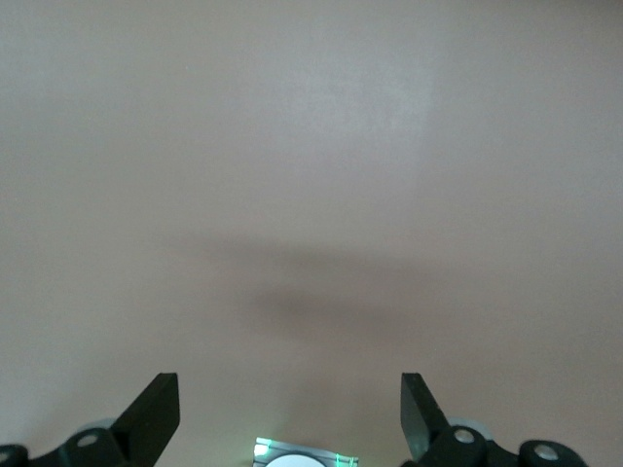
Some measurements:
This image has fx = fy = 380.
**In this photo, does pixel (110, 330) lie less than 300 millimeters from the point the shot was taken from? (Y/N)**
N

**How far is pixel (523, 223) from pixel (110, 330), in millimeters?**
Around 732 millimeters

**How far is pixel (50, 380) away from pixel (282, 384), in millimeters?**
Around 447 millimeters

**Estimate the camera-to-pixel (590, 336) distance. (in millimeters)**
Around 619 millimeters

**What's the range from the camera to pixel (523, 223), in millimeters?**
Around 592 millimeters

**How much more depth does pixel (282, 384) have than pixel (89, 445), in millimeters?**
Around 576 millimeters

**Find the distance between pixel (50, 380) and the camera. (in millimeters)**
Around 711 millimeters

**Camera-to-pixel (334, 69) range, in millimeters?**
Around 568 millimeters

